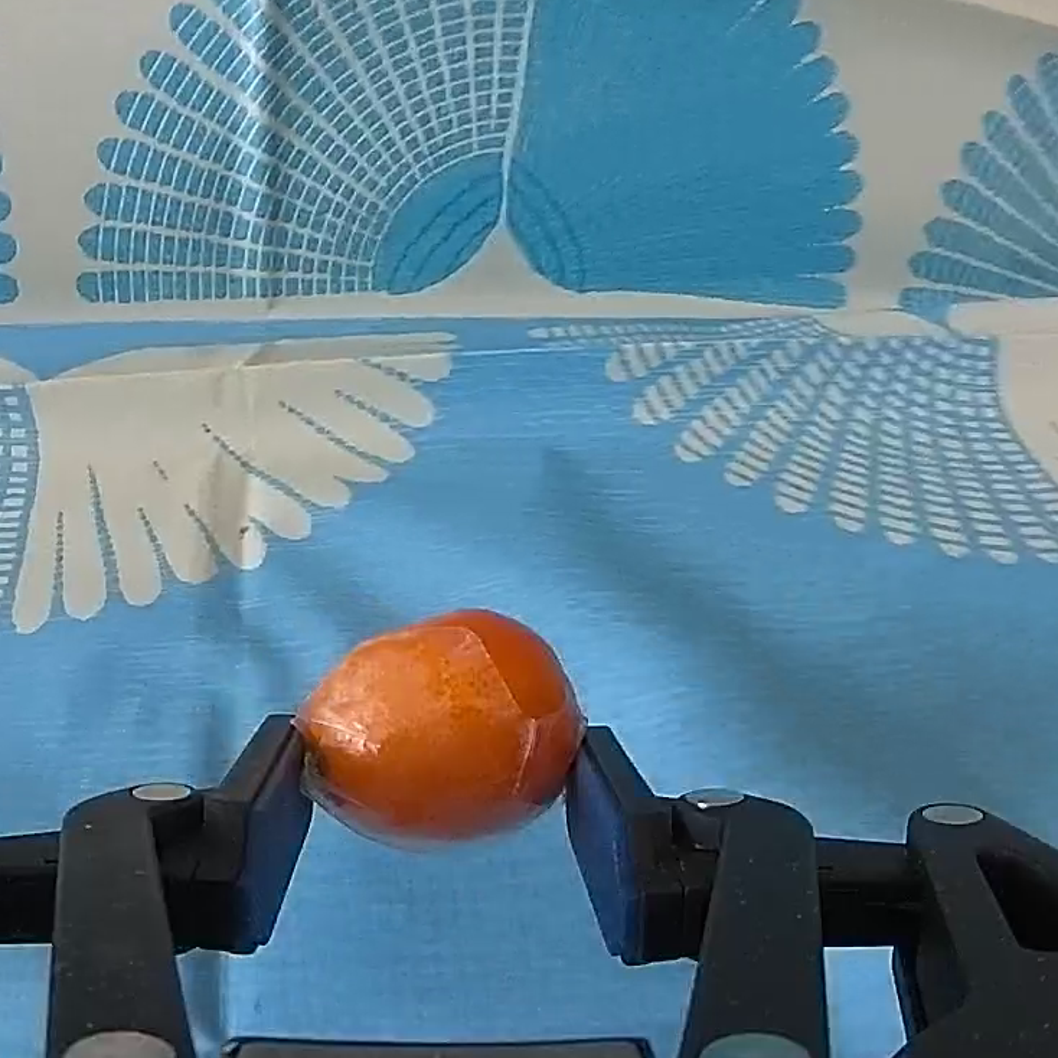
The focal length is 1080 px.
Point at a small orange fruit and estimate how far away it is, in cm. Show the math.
Pixel: (446, 728)
Endpoints: (311, 770), (572, 693)
Size in the image = √((572 − 311)² + (770 − 693)²) = 272 px
True size ≈ 3.3 cm
Depth = focal length × true size ÷ size in the image = 1080 × 3.3 ÷ 272 = 13.1 cm
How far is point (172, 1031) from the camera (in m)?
0.06
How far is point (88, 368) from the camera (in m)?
0.34
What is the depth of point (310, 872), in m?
0.20
